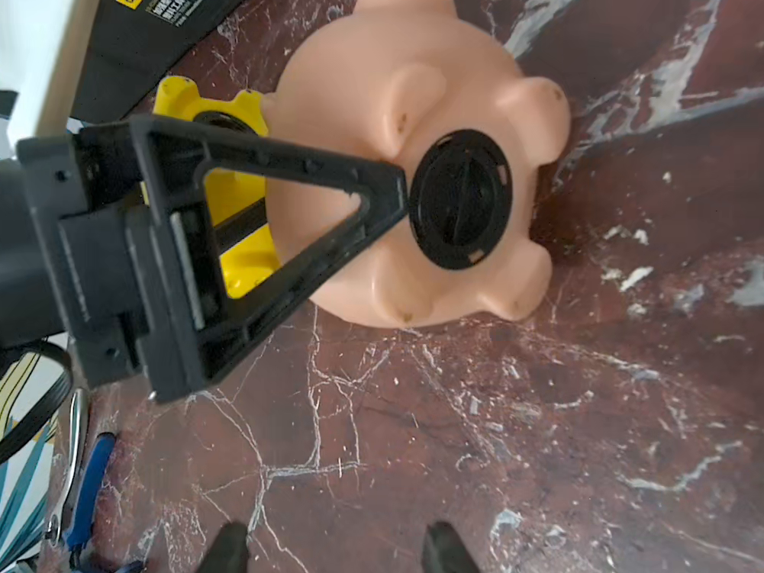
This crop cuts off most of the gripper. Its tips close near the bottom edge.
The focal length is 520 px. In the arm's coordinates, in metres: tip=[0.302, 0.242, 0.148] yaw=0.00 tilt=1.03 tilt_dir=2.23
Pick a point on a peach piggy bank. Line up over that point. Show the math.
Peach piggy bank: at (401, 88)
Where the gripper would land: (602, 485)
Offset right in the image ≈ -0.003 m
Offset up in the image ≈ 0.105 m
Image right, in the arm's axes = (cos(yaw), sin(yaw)) = (cos(0.00), sin(0.00)) = (1.000, 0.000)
Image up, in the arm's axes = (-sin(yaw), cos(yaw)) = (0.000, 1.000)
Move = offset right × image right + offset up × image up = -0.003 × (1.000, 0.000) + 0.105 × (0.000, 1.000) = (-0.003, 0.105) m
Target = tip + move = (0.302, 0.242) + (-0.003, 0.105) = (0.299, 0.347) m
Distance to move = √((-0.003)² + 0.105²) = 0.105 m
Lined up to begin with (within 0.02 m)? 0.105 ≥ 0.02, so no
